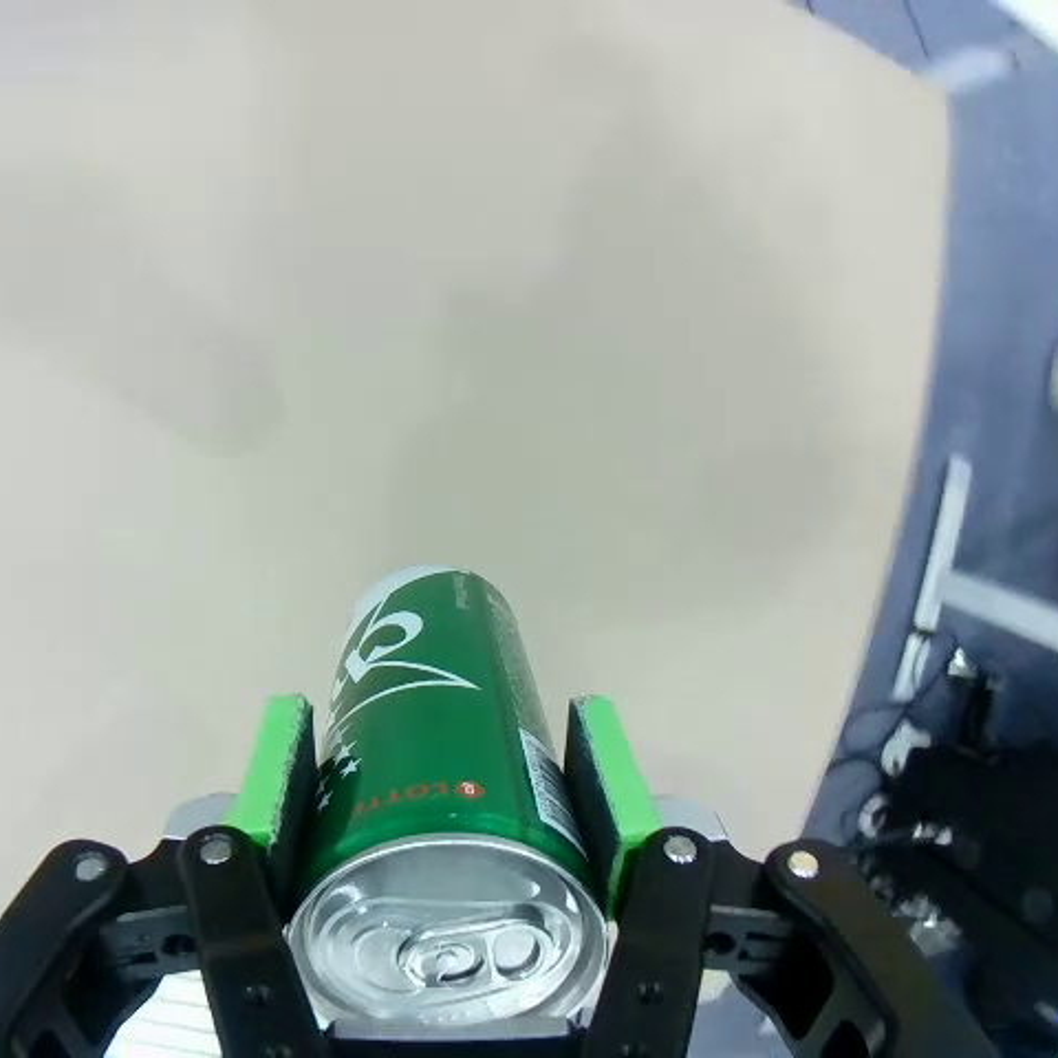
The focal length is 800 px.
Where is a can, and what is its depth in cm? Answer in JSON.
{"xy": [448, 913], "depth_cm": 10.6}
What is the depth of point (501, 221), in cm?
35.1
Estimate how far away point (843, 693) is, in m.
0.43
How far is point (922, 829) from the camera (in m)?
1.30
